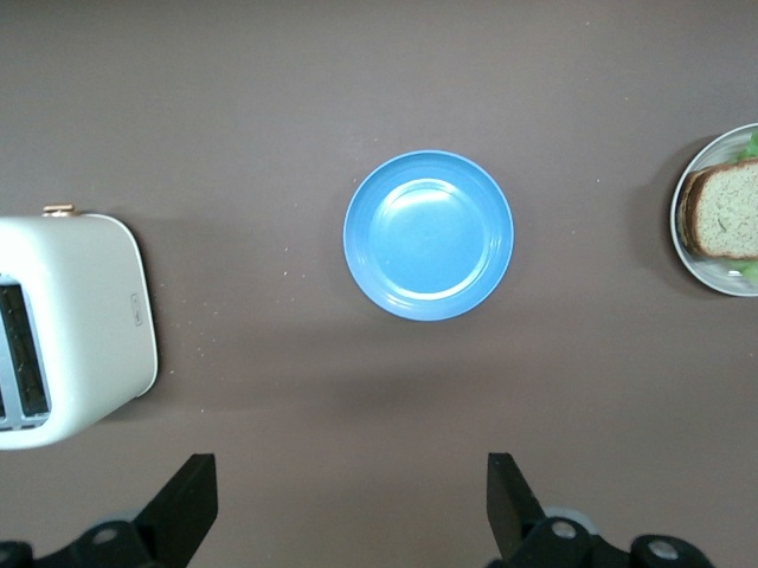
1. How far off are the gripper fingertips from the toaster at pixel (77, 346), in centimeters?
Roughly 39.7 cm
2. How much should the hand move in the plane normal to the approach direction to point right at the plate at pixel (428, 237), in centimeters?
6.4 cm to the right, then 9.0 cm up
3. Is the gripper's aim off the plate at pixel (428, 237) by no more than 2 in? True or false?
False
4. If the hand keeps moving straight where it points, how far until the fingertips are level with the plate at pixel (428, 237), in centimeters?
Roughly 40.1 cm
